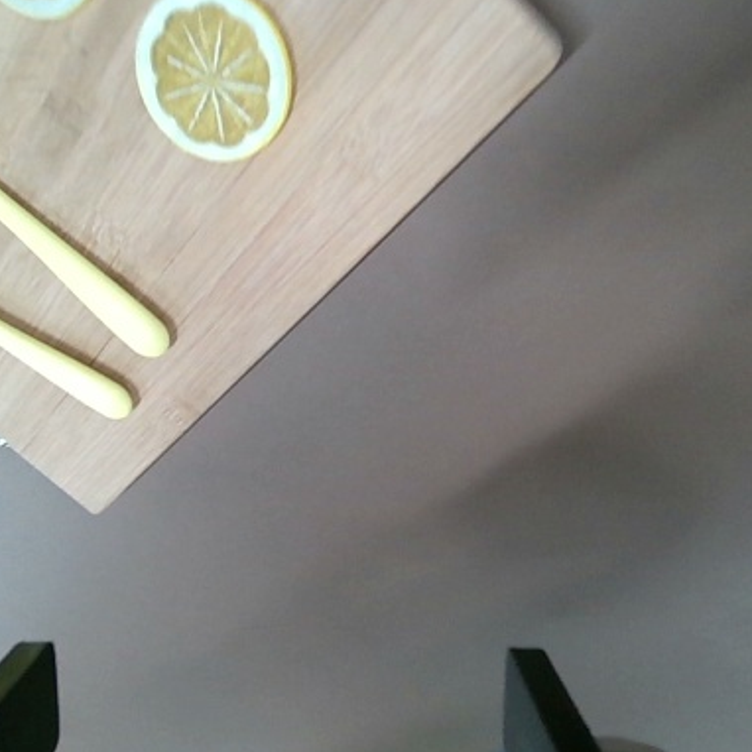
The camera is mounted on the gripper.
How much approach distance remains between the fingertips and the wooden board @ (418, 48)? 10.1cm
left or right to line up w/ the wooden board? right
How much up-down offset separates the wooden board from the TCP's approach line in the tool frame? up by 15.8cm
